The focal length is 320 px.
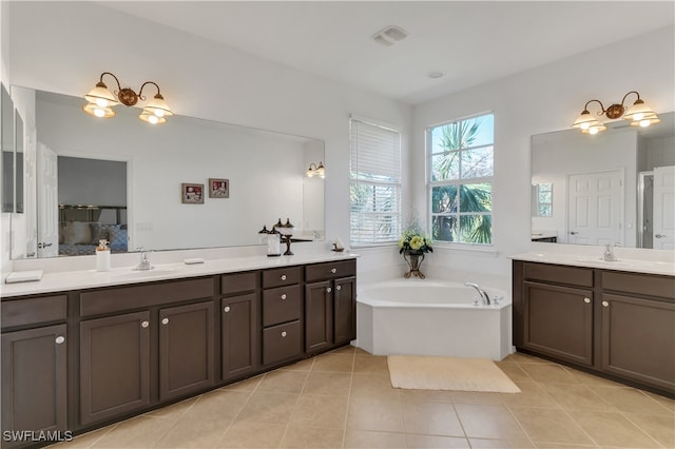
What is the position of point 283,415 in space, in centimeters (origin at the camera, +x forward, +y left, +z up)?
(214, 36, -126)

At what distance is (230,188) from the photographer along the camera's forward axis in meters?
2.97

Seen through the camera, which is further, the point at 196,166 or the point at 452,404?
the point at 196,166

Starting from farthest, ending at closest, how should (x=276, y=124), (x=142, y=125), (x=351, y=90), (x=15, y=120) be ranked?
(x=351, y=90), (x=276, y=124), (x=142, y=125), (x=15, y=120)

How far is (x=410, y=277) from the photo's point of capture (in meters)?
4.31

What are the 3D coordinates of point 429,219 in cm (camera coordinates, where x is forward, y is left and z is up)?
(446, -127, 7)

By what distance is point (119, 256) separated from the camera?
2.43 metres

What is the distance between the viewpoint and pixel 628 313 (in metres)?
2.49

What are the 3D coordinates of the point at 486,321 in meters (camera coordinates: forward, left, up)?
(3.01, -1.39, -0.91)

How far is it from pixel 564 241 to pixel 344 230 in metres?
2.27

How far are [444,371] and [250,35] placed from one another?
10.8 ft

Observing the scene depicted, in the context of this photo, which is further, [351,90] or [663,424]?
[351,90]

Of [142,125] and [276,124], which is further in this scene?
[276,124]

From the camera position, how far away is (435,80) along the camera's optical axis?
369 cm

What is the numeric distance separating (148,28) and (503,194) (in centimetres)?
377

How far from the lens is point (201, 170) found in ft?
9.31

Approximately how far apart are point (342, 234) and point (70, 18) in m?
2.90

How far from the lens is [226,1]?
2.33 m

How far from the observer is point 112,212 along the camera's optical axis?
7.89 feet

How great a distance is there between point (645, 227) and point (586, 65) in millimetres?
1594

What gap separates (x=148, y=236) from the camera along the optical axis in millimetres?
2549

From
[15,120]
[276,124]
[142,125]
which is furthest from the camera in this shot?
[276,124]

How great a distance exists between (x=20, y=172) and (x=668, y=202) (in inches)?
187
